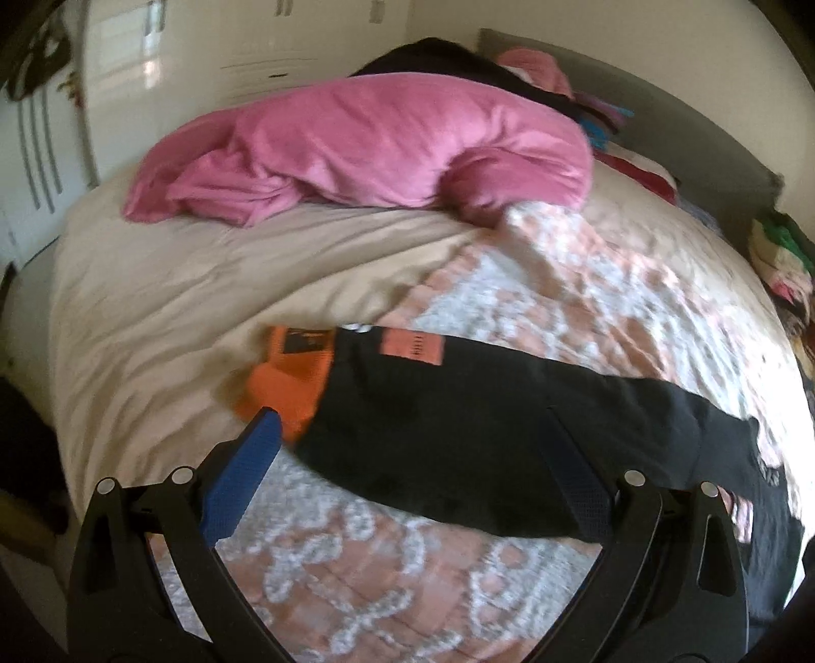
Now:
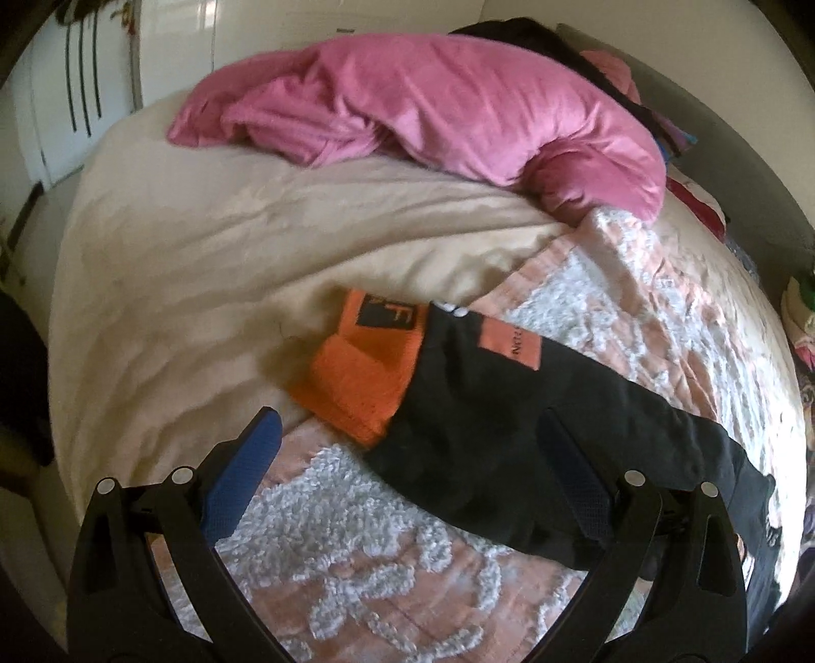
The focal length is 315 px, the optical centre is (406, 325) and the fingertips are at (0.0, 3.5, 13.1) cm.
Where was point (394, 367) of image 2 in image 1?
[310, 381]
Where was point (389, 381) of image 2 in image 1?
[306, 392]
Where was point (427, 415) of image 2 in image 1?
[340, 414]
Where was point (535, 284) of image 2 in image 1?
[440, 291]
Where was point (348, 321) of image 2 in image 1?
[275, 351]
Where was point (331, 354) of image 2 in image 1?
[259, 378]
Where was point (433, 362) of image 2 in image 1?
[343, 372]
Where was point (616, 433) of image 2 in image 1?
[531, 409]
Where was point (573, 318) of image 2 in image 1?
[477, 313]
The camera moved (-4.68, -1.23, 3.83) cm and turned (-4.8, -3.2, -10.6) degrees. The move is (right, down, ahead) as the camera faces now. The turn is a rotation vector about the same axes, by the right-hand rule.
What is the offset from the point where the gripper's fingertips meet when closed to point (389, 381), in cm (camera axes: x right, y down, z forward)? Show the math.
Match in image 1: (306, 392)
Lens distortion: too large to triangulate
Depth: about 14.4 cm
Right of the camera = (x - centre x) * depth / focal length = (389 - 406) * 14.4 / 315 = -0.8 cm
Down from the camera = (y - centre y) * depth / focal length = (381 - 325) * 14.4 / 315 = 2.6 cm
Offset = (right, down, depth) - fingertips = (-0.8, 2.6, 14.4) - (0.0, 3.5, 13.1) = (-0.8, -0.9, 1.3) cm
Would closing now pinch that exact spot? no
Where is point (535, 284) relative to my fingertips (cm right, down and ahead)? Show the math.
Match in image 1: (440, 291)
Lens distortion: too large to triangulate
Depth: about 22.2 cm
Right of the camera: about 9.7 cm
Down from the camera: about -3.0 cm
Offset = (right, down, depth) - fingertips = (9.7, -3.0, 22.2) - (0.0, 3.5, 13.1) = (9.7, -6.5, 9.1) cm
Would closing now pinch that exact spot? no
